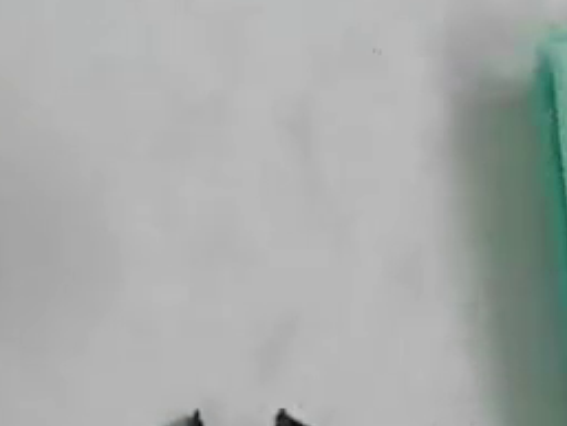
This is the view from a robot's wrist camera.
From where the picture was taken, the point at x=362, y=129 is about 8 in away.
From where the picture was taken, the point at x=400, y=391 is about 8 in away.
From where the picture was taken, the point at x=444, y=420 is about 8 in away.
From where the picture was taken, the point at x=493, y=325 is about 8 in away.
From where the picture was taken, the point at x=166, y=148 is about 8 in away.
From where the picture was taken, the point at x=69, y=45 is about 8 in away.
